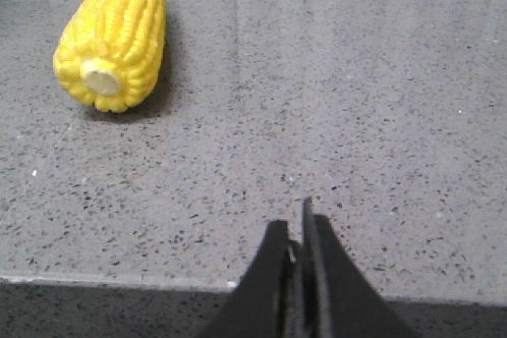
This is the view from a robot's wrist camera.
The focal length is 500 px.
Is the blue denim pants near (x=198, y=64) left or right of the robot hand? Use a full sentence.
I can't find the blue denim pants in this picture.

can u tell if the corn near (x=113, y=39) is left or right of gripper
Use a full sentence.
With the gripper as reference, the corn near (x=113, y=39) sits to the left.

